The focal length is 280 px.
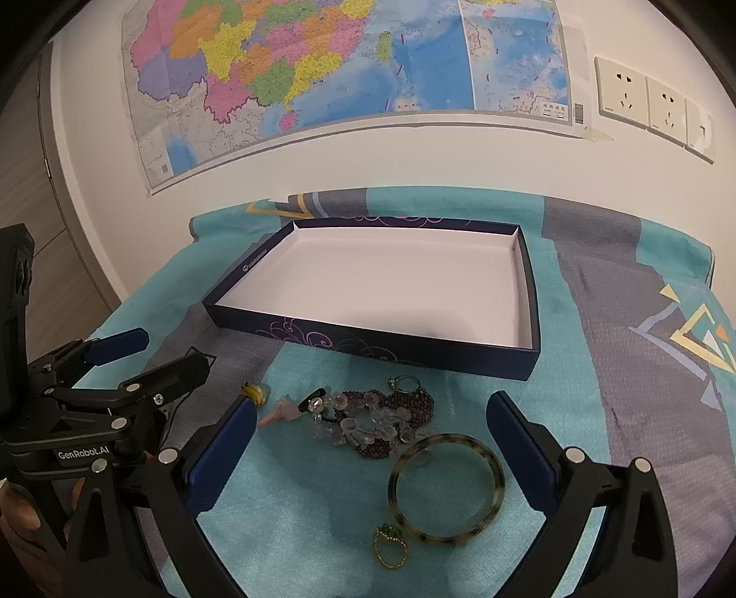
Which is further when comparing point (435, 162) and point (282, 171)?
point (282, 171)

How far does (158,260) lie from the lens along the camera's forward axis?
734mm

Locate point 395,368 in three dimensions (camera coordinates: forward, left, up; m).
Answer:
(0.199, -0.019, -0.036)

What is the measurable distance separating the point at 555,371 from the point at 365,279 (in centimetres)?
19.6

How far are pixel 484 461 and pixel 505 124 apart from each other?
37.5 centimetres

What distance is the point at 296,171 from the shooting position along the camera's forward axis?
1.359 feet

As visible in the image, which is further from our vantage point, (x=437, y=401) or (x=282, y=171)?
(x=282, y=171)

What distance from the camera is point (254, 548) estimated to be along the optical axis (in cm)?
11.1

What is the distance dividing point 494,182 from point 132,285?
1.423 m

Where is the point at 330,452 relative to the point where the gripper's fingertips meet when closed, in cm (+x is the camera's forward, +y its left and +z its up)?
(2.9, 2.5, -4.6)

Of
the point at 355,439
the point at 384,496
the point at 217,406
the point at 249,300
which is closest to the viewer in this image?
the point at 384,496

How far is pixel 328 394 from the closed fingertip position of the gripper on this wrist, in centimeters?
7.1

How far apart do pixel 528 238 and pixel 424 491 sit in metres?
0.305

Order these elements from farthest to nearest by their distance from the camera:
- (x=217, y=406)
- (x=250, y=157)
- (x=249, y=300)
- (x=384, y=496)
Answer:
(x=250, y=157)
(x=249, y=300)
(x=217, y=406)
(x=384, y=496)

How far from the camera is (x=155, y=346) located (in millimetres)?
265

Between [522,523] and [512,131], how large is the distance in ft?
1.325

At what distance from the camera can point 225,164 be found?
1.434 ft

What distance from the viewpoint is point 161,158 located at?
1.507ft

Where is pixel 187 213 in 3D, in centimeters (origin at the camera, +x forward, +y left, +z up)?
(55.4, 44.9, 25.9)

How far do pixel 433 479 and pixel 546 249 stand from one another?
275 mm

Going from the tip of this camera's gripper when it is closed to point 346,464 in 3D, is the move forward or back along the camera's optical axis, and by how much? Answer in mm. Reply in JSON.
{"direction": "forward", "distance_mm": 21}

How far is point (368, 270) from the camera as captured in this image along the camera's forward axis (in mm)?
296

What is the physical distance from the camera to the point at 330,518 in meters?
0.126

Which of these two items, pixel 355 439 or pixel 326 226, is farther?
pixel 326 226

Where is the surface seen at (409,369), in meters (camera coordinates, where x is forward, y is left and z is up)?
(0.196, -0.028, -0.036)

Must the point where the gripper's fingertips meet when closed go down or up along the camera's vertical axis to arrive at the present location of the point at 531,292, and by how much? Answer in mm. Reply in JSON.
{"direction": "up", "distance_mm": 57}

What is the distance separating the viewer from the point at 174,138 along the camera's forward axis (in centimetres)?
41.5
